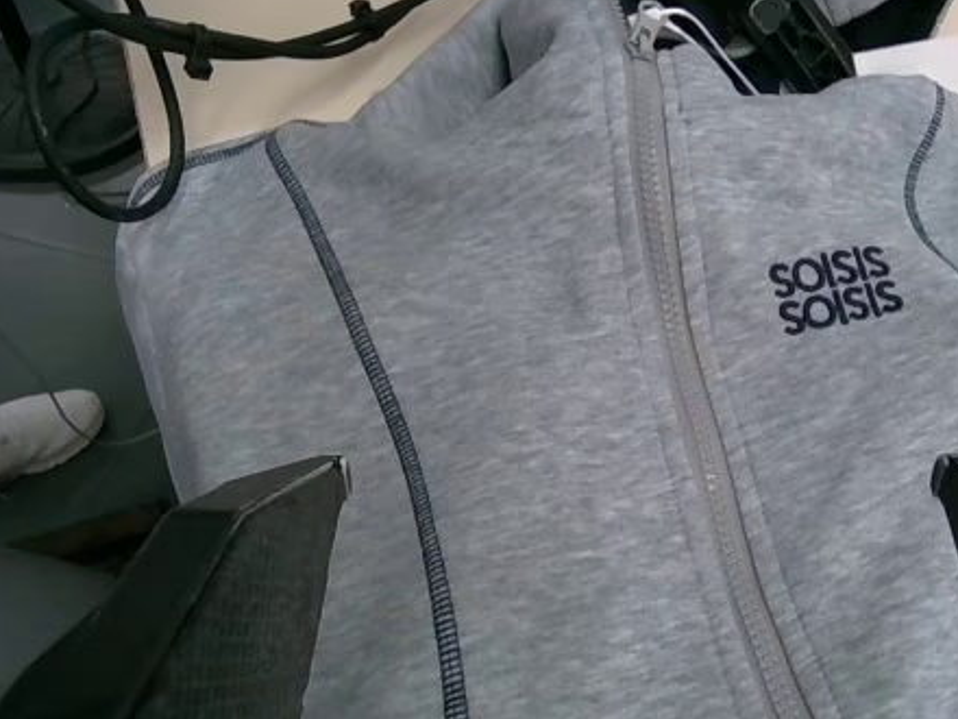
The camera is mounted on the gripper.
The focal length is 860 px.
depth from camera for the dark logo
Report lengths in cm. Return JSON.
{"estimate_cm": 29.0}
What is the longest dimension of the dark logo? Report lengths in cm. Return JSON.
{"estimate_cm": 4.0}
